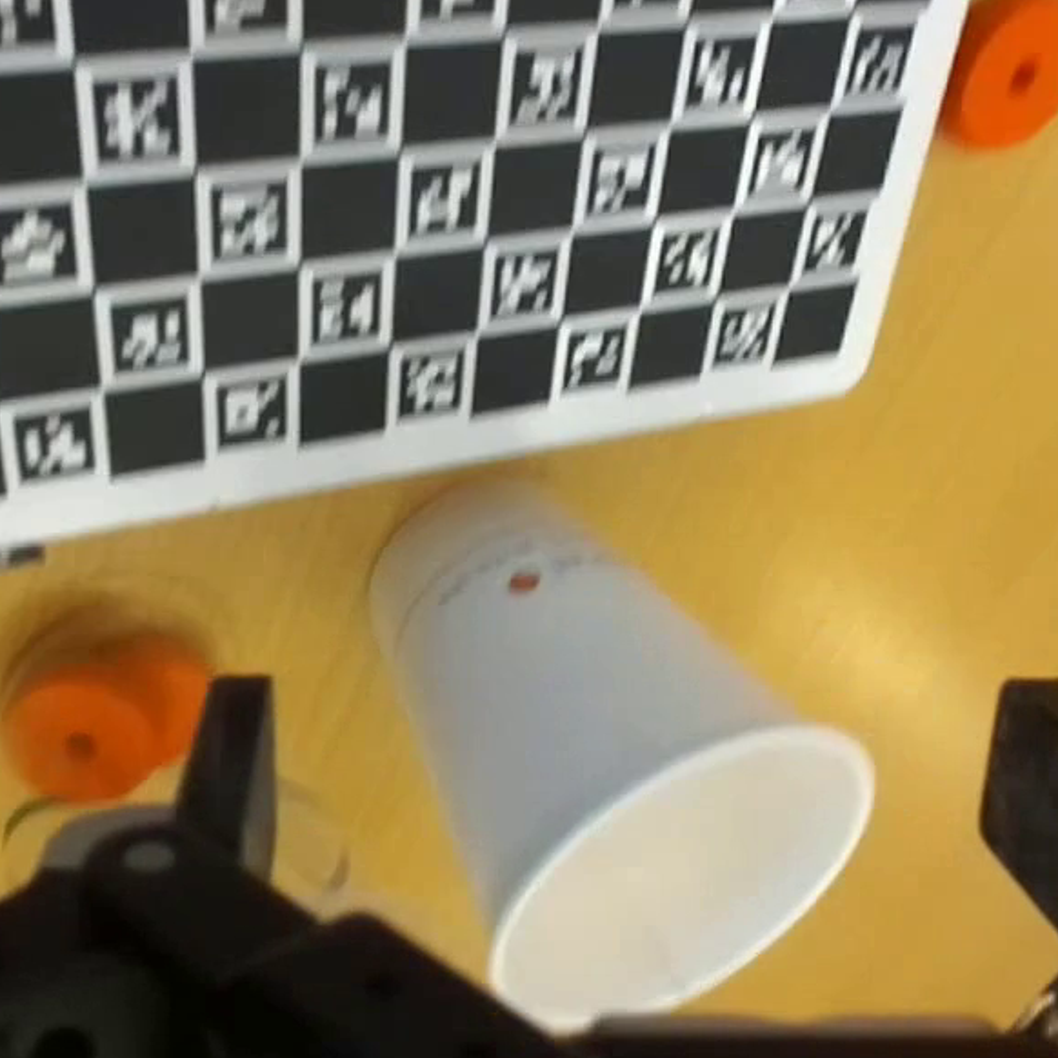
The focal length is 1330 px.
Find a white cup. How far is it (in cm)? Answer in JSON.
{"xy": [560, 680], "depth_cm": 27.0}
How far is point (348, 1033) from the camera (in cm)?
8.6
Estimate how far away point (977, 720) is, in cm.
50.6
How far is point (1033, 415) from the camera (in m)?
0.40
